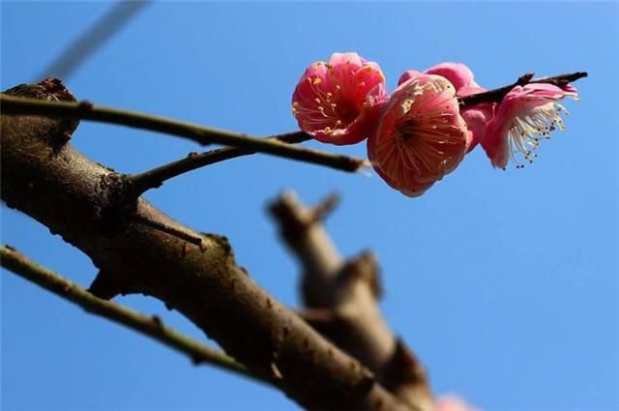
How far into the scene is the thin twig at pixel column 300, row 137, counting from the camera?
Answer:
Approximately 255 mm
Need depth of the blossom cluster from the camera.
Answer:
Approximately 277 mm
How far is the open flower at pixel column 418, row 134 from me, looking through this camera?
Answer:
Approximately 280 mm
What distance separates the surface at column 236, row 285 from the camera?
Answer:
Approximately 312 mm
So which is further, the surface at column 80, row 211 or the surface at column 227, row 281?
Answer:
The surface at column 227, row 281
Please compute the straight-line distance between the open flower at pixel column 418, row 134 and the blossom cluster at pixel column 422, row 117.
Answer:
Approximately 5 mm
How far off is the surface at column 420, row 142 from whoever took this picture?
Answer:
Approximately 279 mm
